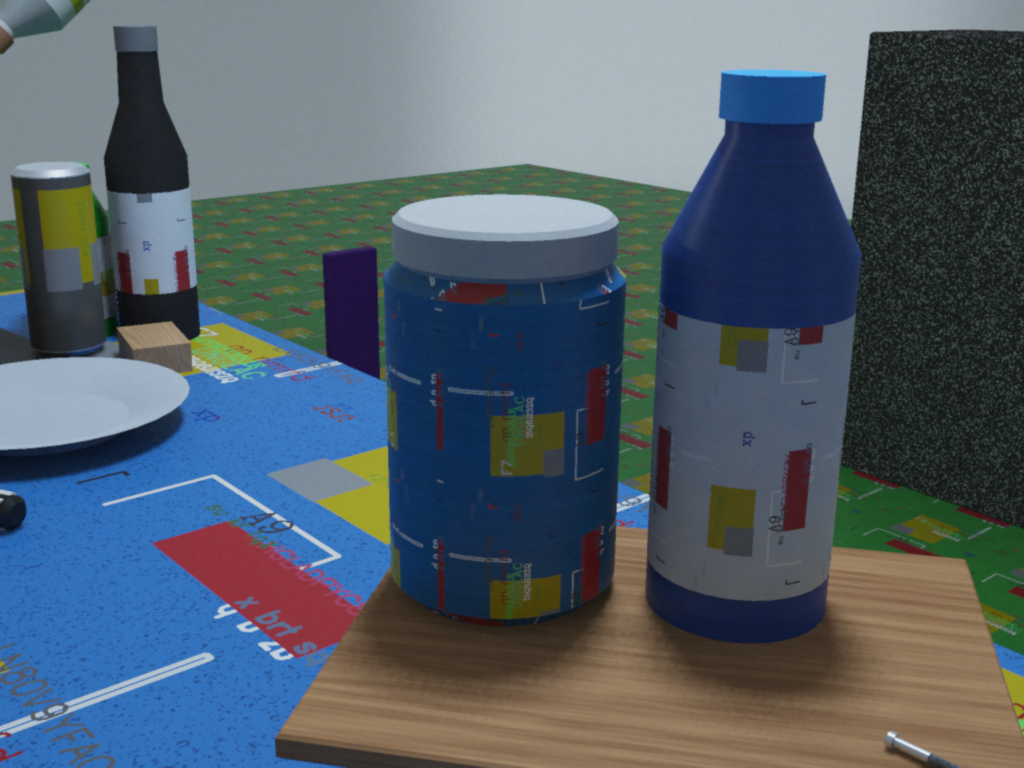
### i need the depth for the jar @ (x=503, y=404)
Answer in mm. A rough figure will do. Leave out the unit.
356

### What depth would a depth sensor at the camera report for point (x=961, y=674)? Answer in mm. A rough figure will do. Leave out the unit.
361

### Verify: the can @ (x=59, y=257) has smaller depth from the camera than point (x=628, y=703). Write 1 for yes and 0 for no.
0

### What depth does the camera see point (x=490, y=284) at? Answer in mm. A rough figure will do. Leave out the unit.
350

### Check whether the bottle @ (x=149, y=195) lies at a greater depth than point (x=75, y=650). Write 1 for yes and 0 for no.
1

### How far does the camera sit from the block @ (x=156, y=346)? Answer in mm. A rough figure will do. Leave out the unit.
839

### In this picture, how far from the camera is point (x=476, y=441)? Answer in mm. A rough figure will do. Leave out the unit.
360

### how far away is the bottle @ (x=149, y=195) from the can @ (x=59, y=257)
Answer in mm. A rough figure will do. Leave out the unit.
78

